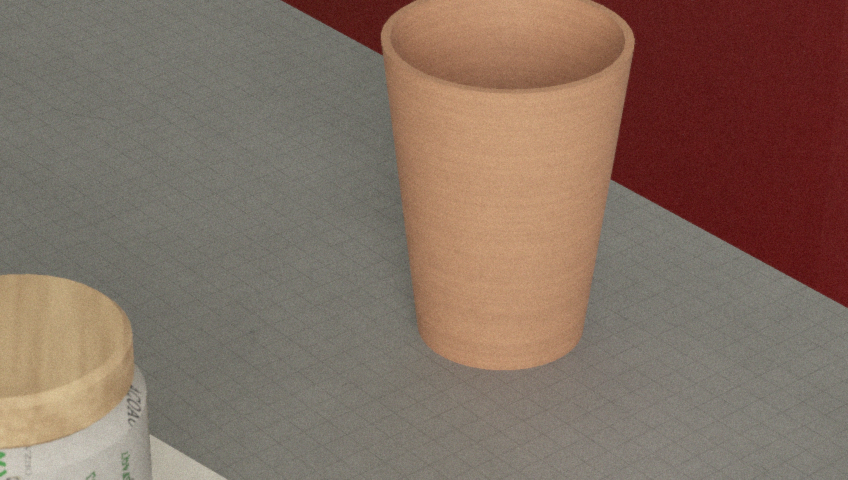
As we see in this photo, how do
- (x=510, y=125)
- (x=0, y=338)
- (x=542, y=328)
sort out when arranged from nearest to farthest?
(x=0, y=338) < (x=510, y=125) < (x=542, y=328)

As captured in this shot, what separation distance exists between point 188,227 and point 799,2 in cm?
100.4

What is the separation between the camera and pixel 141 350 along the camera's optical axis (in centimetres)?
78.9

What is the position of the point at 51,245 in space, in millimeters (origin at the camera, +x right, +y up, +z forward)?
(-134, -2, 849)

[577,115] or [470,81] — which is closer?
[577,115]

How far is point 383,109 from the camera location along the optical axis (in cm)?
94.5

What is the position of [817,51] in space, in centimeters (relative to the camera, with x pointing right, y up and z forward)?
(29.7, 14.2, 178.0)

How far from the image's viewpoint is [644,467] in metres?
0.73

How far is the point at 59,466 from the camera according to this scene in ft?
1.91

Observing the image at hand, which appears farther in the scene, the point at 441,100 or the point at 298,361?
the point at 298,361

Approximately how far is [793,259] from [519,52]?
1.12 meters

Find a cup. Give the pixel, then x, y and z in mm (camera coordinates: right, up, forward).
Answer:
(504, 167), at (25, 23, 731)

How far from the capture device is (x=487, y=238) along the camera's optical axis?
74.8 centimetres

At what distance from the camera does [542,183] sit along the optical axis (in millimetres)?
737

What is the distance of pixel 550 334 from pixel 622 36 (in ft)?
0.33

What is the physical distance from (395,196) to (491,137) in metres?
0.16

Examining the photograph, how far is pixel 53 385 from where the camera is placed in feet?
1.89

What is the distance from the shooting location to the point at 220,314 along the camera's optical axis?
809 mm
